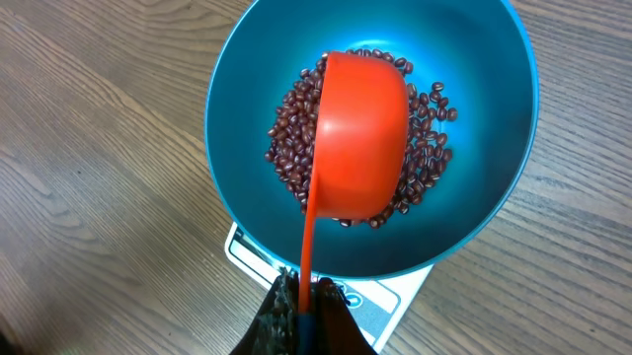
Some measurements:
The camera is separated from the spot at pixel (230,228) by 30 cm.
As far as I can tell, the white scale at (396,295) is 22 cm from the camera.
From the white scale at (396,295) to the orange-red scoop at (360,138) it is 16 cm.
Relative to the camera, the blue bowl at (494,89) sits at a depth of 16 cm.
Looking through the camera, the orange-red scoop at (360,138) is about 11 cm away.
Measured from the camera, the spot at pixel (487,286) is 22 cm away.
